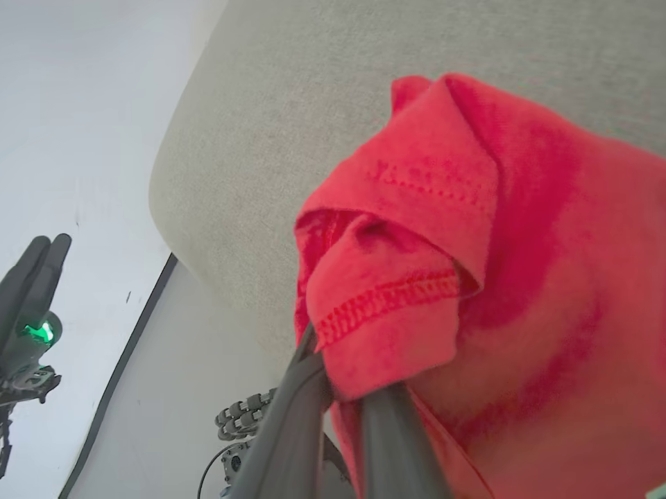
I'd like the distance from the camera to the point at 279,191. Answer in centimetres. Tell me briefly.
The distance between the lens and the point at 279,191 is 31.0 centimetres.
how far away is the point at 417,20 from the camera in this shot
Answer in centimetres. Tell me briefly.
The point at 417,20 sits 24.8 centimetres from the camera.
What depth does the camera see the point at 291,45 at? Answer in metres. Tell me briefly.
The distance from the camera to the point at 291,45 is 0.353 metres.
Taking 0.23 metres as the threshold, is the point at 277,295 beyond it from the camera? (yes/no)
Yes.
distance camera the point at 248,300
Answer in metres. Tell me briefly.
The point at 248,300 lies at roughly 0.330 metres from the camera.
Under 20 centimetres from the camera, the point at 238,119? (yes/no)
No.
